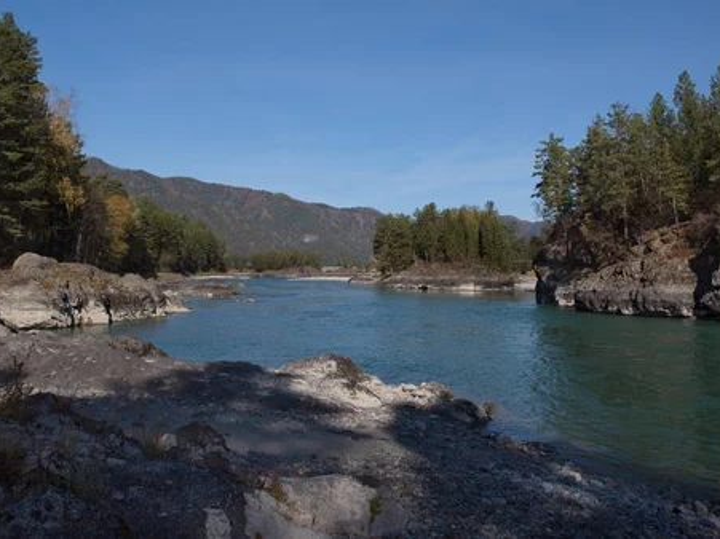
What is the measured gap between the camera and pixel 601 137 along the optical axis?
68.2m

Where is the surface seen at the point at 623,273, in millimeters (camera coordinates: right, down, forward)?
(26376, 398, 56929)

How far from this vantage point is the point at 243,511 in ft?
19.4

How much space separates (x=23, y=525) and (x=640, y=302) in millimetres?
55623

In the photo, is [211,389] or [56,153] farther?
[56,153]

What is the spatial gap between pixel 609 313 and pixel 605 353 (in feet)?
88.9

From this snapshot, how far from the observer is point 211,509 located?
226 inches

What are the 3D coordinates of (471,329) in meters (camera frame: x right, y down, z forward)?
(8.32, 4.45, 42.51)

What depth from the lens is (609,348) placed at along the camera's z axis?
32.0 meters

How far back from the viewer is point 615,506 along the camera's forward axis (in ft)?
31.3

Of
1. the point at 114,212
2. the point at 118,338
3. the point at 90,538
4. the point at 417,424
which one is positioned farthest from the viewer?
the point at 114,212

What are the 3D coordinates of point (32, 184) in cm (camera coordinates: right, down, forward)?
(-2501, -653, 4434)

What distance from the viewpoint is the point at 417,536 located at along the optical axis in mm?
7078

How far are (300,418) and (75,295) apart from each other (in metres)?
31.7

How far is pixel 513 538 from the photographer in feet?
24.5

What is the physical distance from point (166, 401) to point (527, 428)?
1042 cm

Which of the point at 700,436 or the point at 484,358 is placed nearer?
the point at 700,436

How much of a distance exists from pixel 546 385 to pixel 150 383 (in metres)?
15.2

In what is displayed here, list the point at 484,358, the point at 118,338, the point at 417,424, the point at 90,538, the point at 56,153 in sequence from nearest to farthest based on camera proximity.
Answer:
1. the point at 90,538
2. the point at 417,424
3. the point at 118,338
4. the point at 484,358
5. the point at 56,153

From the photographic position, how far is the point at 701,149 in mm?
66337

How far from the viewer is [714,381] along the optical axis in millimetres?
22603

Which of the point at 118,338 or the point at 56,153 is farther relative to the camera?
the point at 56,153

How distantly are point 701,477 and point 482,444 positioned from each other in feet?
16.0
